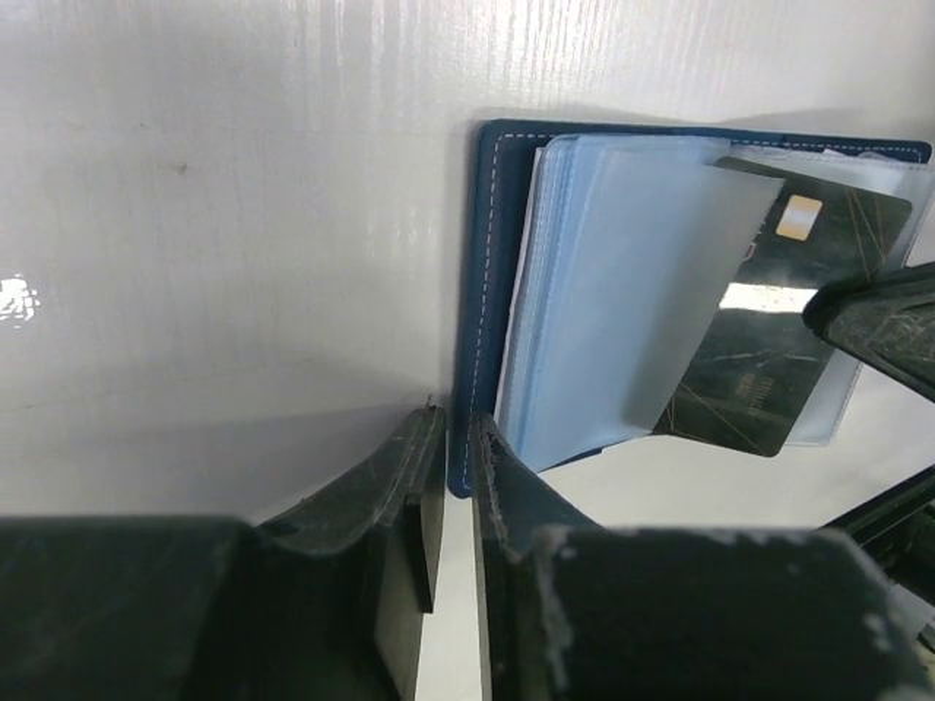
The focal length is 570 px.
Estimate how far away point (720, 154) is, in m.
0.152
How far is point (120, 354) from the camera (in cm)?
10.7
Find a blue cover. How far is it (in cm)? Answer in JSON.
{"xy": [507, 142], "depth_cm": 12.7}
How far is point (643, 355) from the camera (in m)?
0.170
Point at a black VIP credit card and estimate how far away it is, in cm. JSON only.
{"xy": [754, 371], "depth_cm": 17.7}
